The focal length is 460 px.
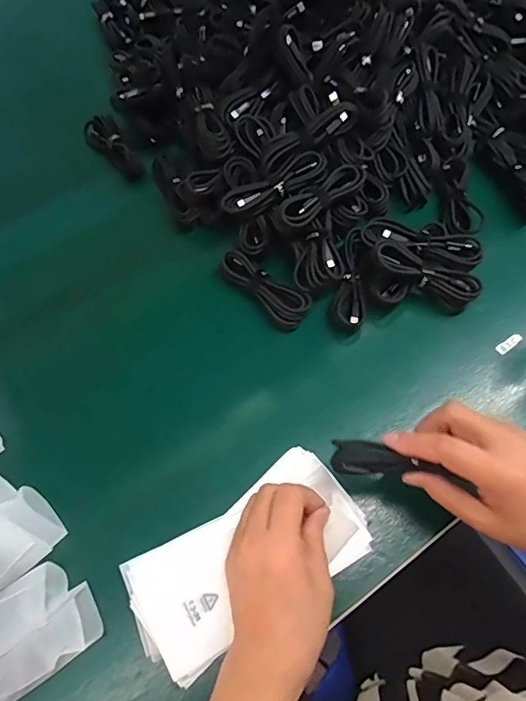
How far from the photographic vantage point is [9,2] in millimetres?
673

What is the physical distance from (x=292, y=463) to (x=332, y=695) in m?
0.31

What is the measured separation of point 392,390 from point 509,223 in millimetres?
228

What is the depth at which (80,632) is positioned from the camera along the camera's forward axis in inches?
12.83

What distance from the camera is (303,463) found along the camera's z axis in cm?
37.3

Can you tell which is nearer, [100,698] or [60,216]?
[100,698]

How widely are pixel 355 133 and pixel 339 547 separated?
0.40m

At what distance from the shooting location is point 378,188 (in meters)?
0.50

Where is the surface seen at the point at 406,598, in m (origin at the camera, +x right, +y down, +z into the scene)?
(0.158, 0.275, 0.511)

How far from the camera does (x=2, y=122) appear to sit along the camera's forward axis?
2.260ft

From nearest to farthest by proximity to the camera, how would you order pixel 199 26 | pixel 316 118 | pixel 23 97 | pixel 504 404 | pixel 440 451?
pixel 440 451 < pixel 504 404 < pixel 316 118 < pixel 199 26 < pixel 23 97

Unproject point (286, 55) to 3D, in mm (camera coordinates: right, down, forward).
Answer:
(26, -318, 498)

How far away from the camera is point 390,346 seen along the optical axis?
1.489ft

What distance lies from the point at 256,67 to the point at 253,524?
19.00 inches

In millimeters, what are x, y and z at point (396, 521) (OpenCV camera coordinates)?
(109, 139, 375)

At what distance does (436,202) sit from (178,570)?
1.466 feet

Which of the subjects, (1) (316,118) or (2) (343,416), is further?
(1) (316,118)

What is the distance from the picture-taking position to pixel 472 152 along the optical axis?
0.53 metres

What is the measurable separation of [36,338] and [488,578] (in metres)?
0.67

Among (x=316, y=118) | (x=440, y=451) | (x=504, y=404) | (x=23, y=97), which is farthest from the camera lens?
(x=23, y=97)

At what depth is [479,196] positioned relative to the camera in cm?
49.6

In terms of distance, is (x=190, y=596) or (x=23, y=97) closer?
(x=190, y=596)

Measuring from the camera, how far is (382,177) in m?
0.51
